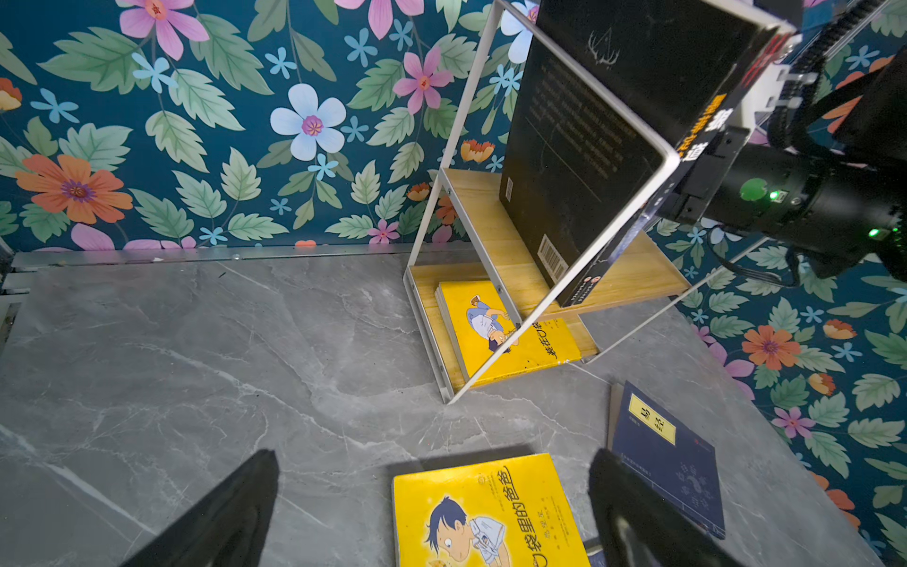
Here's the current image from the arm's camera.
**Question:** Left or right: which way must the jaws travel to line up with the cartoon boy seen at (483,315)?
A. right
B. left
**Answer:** A.

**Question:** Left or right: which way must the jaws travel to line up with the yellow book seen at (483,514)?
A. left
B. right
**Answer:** B.

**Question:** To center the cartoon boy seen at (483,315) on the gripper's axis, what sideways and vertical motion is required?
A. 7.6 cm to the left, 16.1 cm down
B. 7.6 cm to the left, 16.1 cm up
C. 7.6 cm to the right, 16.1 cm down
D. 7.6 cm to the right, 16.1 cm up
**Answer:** C.

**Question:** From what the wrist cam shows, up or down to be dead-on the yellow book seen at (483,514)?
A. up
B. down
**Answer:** B.

